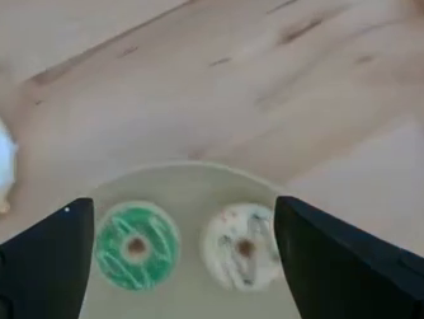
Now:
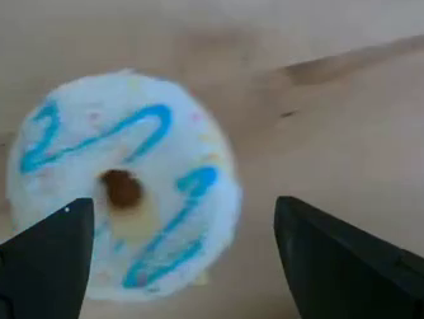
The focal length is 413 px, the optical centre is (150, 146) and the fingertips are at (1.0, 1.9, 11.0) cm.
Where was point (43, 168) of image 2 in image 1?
out of view
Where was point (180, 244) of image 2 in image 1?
out of view
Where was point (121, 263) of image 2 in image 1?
out of view
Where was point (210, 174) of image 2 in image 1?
out of view
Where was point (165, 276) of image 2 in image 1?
out of view
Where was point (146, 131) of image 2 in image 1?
out of view
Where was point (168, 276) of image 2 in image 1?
out of view
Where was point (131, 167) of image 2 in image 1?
out of view
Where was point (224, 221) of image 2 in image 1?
[0, 154]
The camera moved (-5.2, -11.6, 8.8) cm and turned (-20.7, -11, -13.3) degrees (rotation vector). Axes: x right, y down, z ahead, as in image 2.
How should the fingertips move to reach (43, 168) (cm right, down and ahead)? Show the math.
Match in image 1: out of view, so can't triangulate
Depth ≈ 13.6 cm
Right of the camera = (x − centre x) × depth / focal length = (43 − 150) × 13.6 / 413 = -3.5 cm
Down from the camera = (y − centre y) × depth / focal length = (168 − 146) × 13.6 / 413 = 0.7 cm
From the fingertips = (right, down, depth) − fingertips = (-3.5, 0.7, 13.6) − (1.0, 1.9, 11.0) = (-4.5, -1.2, 2.6) cm
Between the fingers? no
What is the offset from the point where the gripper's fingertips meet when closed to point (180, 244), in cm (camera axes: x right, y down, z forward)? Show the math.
Match in image 1: out of view, so can't triangulate
Depth ≈ 13.4 cm
Right of the camera = (x − centre x) × depth / focal length = (180 − 150) × 13.4 / 413 = 1.0 cm
Down from the camera = (y − centre y) × depth / focal length = (244 − 146) × 13.4 / 413 = 3.2 cm
From the fingertips = (right, down, depth) − fingertips = (1.0, 3.2, 13.4) − (1.0, 1.9, 11.0) = (0.0, 1.3, 2.4) cm
Between the fingers? no
